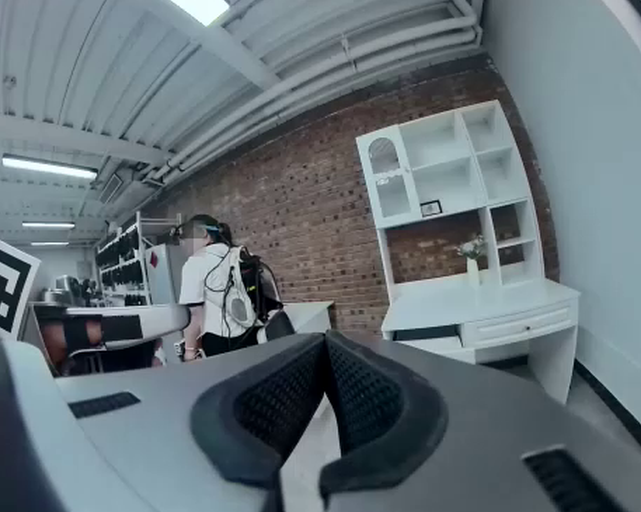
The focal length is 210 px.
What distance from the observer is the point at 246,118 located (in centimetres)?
176.1

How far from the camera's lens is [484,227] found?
1154mm

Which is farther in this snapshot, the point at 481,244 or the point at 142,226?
the point at 142,226

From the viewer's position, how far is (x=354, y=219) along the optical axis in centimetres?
170.0

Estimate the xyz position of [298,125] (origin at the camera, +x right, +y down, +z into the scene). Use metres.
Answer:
(-0.234, -1.282, 1.841)

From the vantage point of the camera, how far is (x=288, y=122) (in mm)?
1886

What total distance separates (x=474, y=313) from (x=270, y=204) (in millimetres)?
1893

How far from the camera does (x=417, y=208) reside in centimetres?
119.0

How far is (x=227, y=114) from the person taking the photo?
6.643 feet

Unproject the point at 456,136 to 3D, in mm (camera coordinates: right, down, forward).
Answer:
(956, -812, 1166)

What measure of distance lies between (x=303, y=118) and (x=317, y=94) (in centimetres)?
31.4

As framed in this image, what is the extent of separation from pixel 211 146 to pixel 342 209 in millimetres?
1652

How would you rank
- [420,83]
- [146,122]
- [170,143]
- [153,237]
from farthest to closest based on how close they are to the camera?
[153,237], [170,143], [146,122], [420,83]

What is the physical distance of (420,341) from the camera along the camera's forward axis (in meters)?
1.01

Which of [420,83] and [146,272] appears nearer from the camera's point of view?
[420,83]

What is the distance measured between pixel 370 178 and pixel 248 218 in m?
1.42

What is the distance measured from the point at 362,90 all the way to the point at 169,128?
7.601 ft

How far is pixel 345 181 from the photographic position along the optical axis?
5.574 feet

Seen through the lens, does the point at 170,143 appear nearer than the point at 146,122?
No

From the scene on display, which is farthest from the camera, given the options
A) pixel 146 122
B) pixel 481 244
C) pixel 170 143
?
pixel 170 143

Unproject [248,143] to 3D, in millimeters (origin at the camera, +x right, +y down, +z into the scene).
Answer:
(-825, -1249, 2119)

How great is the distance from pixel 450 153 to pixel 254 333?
1729mm

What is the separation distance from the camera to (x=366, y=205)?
1644 millimetres
